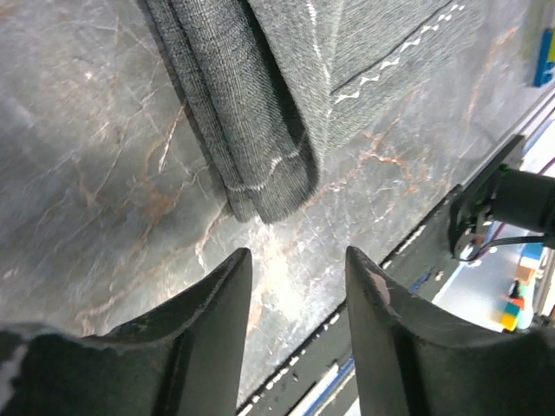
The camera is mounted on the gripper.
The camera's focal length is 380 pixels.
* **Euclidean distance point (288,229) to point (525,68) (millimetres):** 381
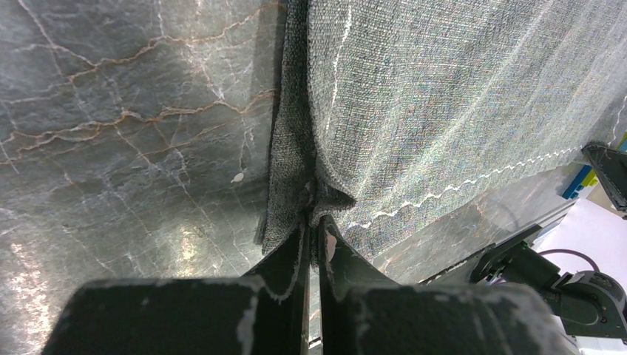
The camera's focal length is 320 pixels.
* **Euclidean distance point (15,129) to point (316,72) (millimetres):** 83
